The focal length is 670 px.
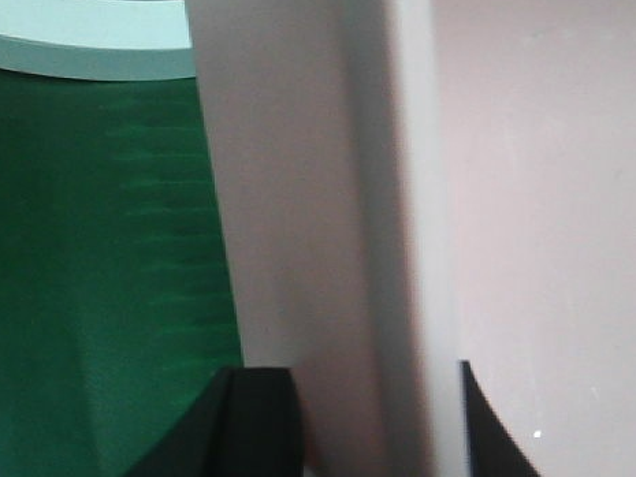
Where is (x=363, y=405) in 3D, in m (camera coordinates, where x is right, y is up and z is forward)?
(0.006, -0.022, 0.088)

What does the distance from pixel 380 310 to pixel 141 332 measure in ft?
1.034

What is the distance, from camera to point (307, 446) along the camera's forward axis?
0.337 feet

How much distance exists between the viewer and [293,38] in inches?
3.87

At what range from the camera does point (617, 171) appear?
210 millimetres

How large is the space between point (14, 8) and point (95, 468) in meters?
0.255

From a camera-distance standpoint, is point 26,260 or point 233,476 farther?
point 26,260

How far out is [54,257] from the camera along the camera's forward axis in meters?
0.379

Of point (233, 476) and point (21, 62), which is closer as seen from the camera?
point (233, 476)

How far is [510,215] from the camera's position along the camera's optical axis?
0.190 m

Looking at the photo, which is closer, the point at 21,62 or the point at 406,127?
the point at 406,127

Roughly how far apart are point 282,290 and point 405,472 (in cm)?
4.5

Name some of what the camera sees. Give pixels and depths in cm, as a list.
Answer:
- pink wall (334, 215): 9.3 cm

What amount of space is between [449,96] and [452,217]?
3.3 cm

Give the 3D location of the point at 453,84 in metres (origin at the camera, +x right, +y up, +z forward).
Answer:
(0.037, 0.042, 0.181)

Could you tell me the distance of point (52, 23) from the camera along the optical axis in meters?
0.389

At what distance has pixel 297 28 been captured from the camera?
0.096m

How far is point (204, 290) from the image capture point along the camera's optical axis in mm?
385
